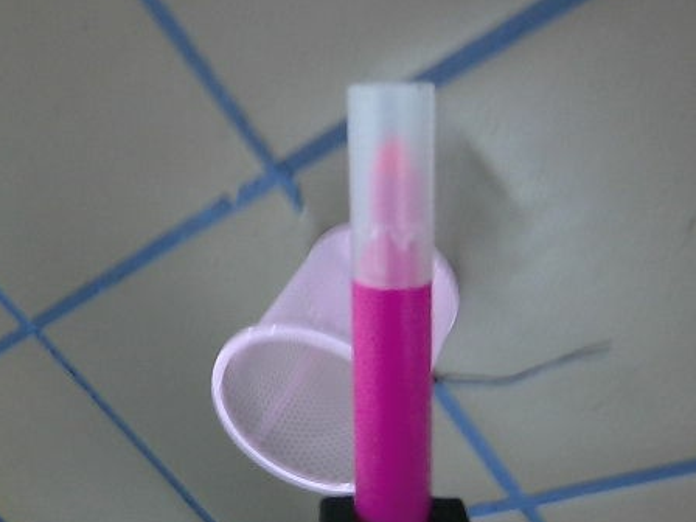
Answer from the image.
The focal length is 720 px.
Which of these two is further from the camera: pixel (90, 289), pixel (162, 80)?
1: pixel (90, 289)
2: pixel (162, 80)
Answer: 1
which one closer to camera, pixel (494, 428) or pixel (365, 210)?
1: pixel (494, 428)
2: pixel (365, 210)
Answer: 2
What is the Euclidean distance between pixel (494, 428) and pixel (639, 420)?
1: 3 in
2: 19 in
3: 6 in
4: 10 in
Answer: 1
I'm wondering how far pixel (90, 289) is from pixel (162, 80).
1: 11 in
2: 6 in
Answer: 2
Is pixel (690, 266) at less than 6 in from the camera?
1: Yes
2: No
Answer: 2
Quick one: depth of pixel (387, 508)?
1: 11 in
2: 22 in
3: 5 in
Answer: 3
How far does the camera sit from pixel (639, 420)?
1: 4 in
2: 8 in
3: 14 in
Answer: 3
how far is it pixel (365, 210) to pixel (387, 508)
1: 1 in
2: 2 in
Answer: 2
